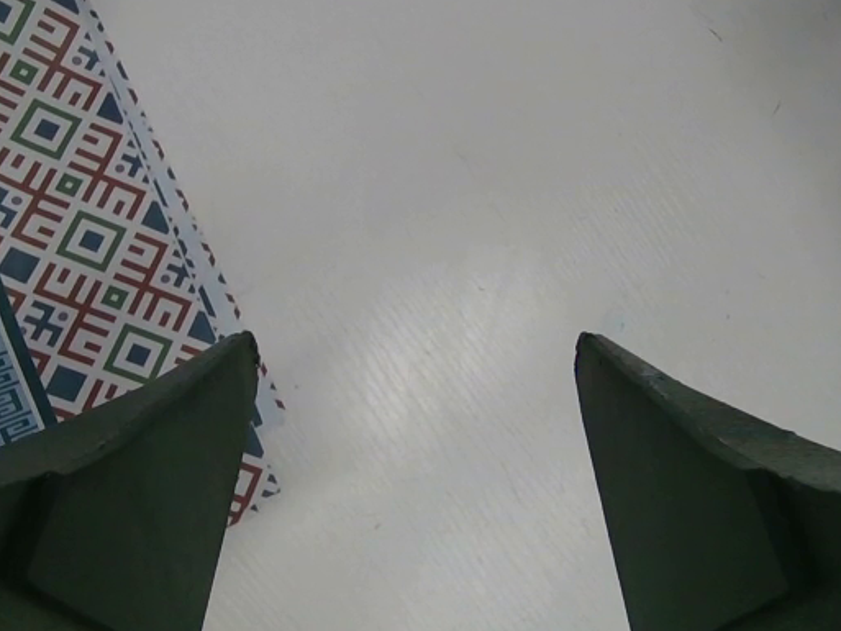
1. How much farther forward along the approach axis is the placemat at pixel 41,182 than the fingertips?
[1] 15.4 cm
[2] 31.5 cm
1
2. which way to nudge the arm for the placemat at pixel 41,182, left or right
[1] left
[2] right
1
